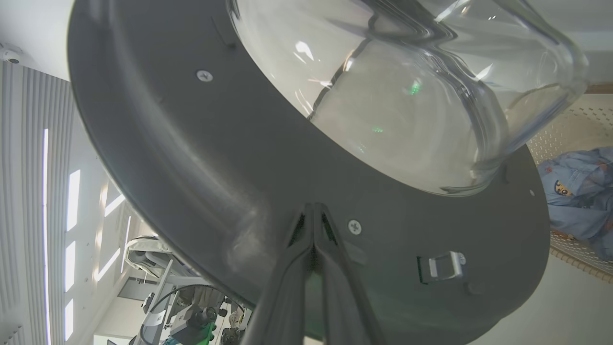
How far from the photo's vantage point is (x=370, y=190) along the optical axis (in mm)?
147

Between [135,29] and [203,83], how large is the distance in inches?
1.86

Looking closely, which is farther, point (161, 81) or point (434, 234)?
point (434, 234)

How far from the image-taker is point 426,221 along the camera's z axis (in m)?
0.153

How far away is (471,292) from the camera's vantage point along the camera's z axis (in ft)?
0.452

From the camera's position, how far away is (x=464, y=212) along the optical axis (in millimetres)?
170

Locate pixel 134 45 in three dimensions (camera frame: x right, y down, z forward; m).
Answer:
(-0.090, -0.067, 0.123)

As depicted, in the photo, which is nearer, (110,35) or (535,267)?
(110,35)

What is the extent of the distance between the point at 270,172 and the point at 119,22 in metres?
0.117

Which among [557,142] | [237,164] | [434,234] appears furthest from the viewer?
[557,142]

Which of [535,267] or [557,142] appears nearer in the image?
[535,267]

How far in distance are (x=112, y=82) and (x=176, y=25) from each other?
5.2cm

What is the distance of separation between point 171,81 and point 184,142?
3.7 centimetres

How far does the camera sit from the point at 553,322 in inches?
14.35

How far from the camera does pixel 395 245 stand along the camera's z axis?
134 mm

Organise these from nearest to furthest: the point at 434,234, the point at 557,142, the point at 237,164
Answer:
the point at 237,164, the point at 434,234, the point at 557,142

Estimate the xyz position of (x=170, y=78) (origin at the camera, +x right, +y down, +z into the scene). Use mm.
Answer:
(-71, -49, 123)

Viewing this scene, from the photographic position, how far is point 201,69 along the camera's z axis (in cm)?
13.2

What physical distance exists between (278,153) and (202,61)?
0.069 meters

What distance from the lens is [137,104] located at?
0.114 meters

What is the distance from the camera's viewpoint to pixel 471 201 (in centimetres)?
18.0

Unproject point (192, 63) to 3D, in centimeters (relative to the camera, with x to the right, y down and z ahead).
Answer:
(-6.3, -6.0, 13.2)
